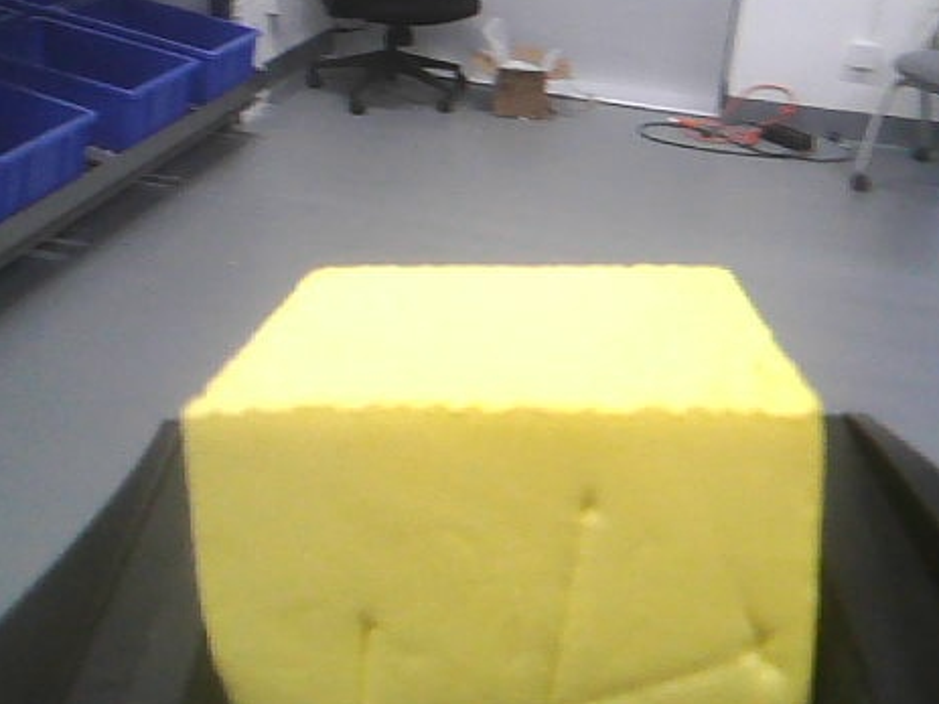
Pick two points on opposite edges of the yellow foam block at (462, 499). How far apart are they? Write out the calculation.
Physical size ≈ 5.0 cm
Endpoints: (191, 499), (820, 499)
Size in the image = 820 - 191 = 629 px
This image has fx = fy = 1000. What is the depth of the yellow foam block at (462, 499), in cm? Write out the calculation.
Depth = focal length · physical size / size in the image = 1000 · 5.0 / 629 = 7.9 cm
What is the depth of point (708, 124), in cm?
365.8
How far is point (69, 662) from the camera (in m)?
0.076
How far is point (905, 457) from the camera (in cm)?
10.3
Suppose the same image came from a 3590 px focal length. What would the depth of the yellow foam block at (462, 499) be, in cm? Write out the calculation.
Depth = focal length · physical size / size in the image = 3590 · 5.0 / 629 = 28.5 cm
